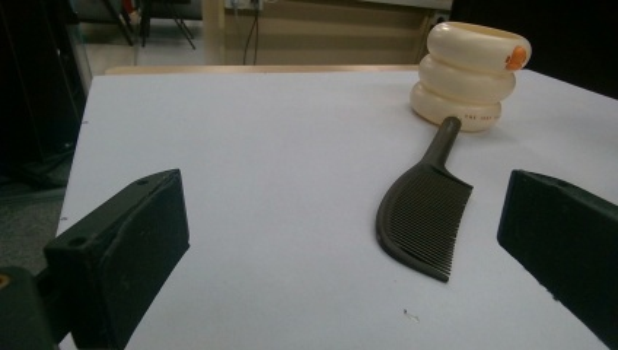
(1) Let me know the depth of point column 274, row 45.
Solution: 1599mm.
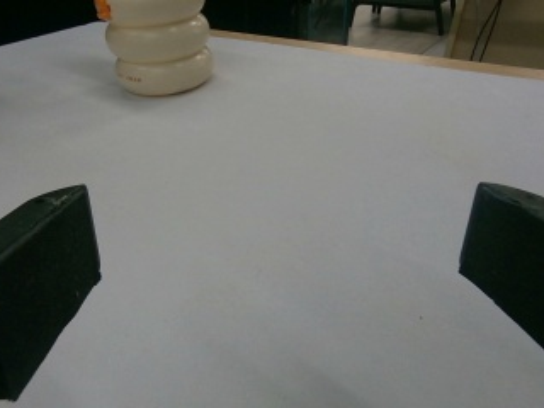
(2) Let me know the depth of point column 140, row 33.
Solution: 328mm.
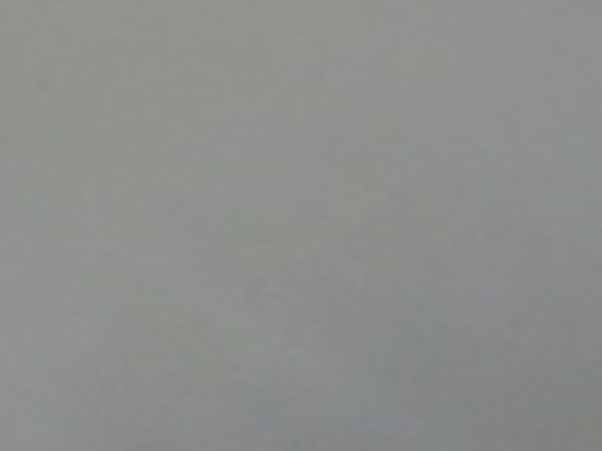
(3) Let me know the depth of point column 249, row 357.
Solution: 172mm.
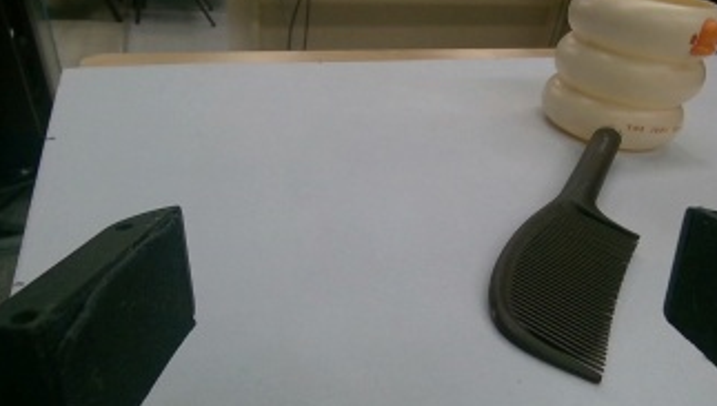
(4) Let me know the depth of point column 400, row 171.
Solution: 294mm.
